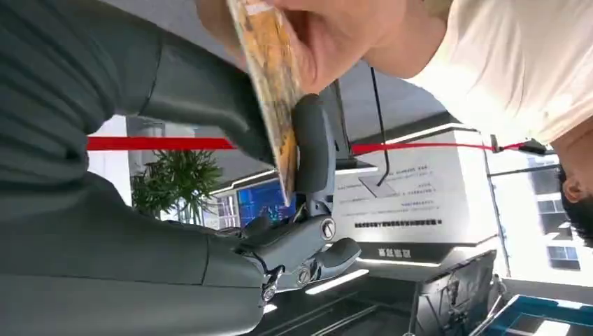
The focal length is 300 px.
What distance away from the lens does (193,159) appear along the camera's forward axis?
2687 mm

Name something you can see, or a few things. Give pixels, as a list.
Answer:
- yellowish card [269, 78]
